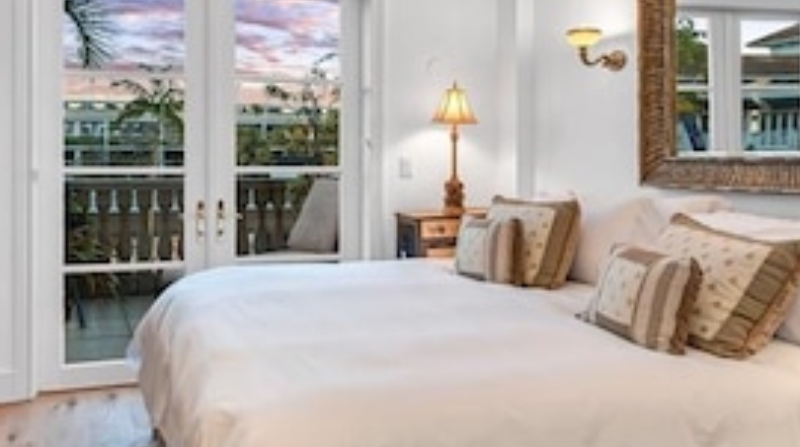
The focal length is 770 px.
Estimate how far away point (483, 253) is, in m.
3.041
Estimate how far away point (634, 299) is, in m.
2.074
